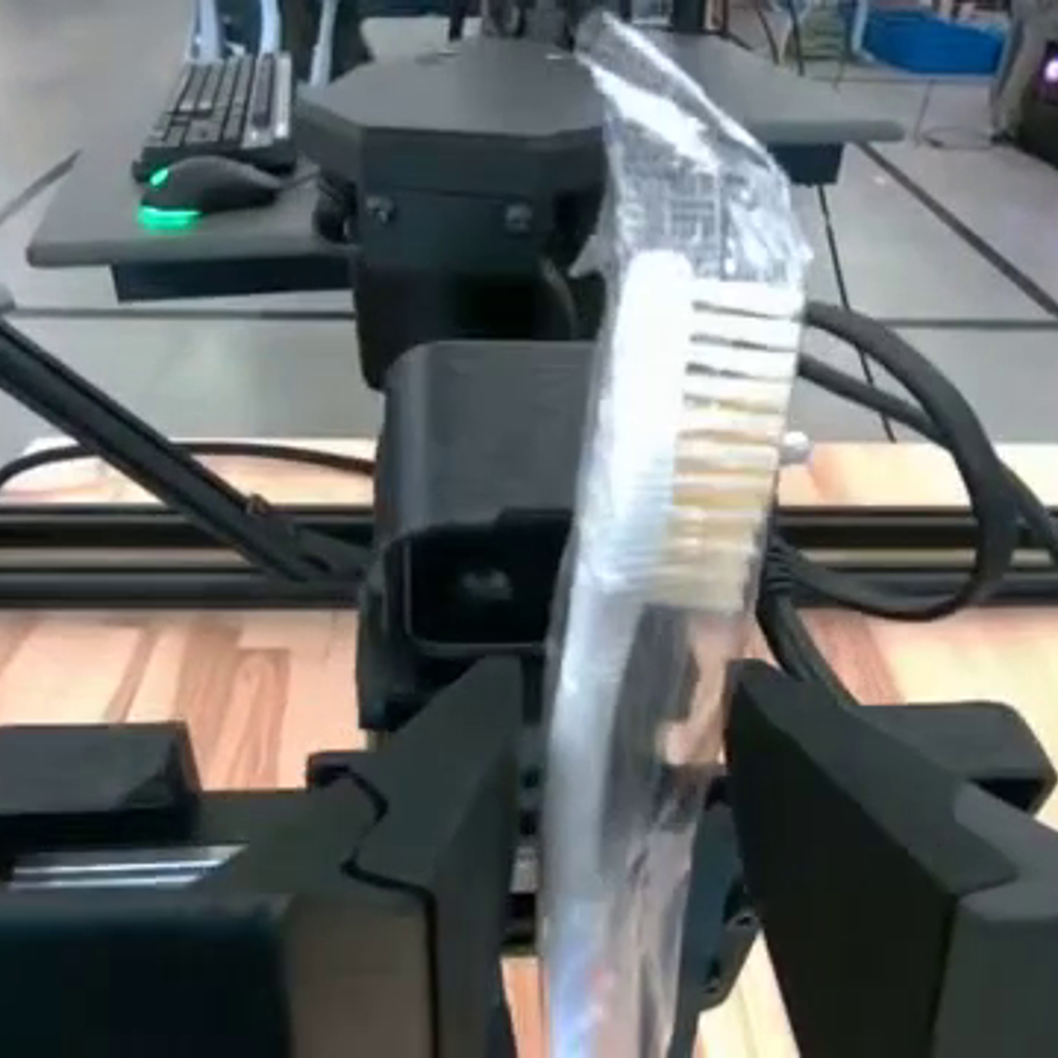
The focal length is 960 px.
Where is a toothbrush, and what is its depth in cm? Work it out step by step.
Location: (697, 368)
Opposite edges: (558, 644), (723, 671)
Size in pixels = √((723 − 558)² + (671 − 644)²) = 167 px
Physical size ≈ 1.6 cm
Distance = focal length × physical size ÷ size in pixels = 960 × 1.6 ÷ 167 = 9.2 cm
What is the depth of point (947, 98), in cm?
498.8
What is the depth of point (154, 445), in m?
0.471
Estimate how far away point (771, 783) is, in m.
0.088
